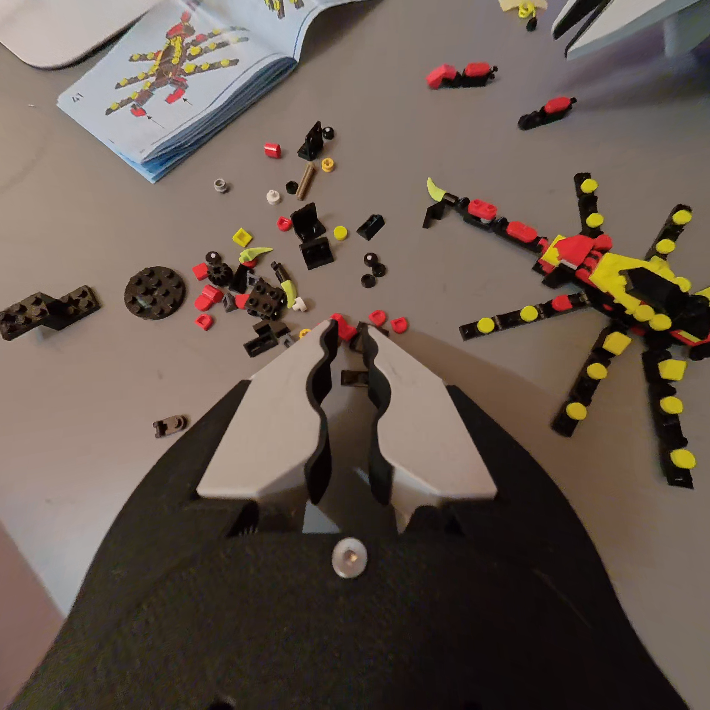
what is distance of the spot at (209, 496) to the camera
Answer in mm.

64 mm

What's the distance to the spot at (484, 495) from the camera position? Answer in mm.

64 mm

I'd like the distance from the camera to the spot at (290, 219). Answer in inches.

7.0 in

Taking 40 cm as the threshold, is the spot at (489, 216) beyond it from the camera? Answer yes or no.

No

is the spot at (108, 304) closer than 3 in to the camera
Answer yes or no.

No

